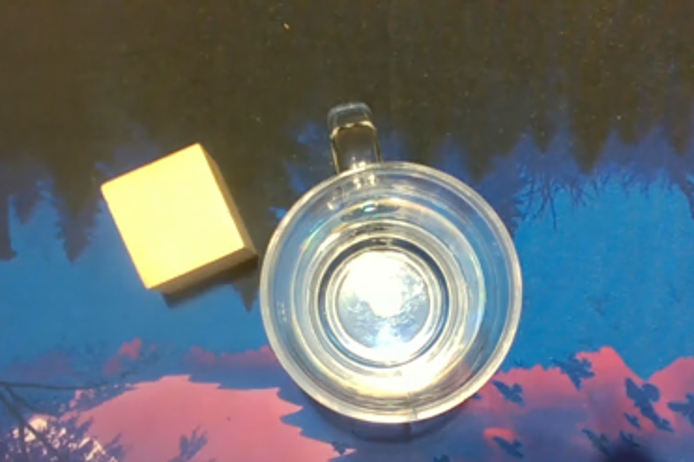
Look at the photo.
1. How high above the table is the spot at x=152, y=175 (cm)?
4.8 cm
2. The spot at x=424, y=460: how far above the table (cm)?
0.0 cm
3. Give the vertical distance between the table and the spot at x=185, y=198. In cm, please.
4.7 cm
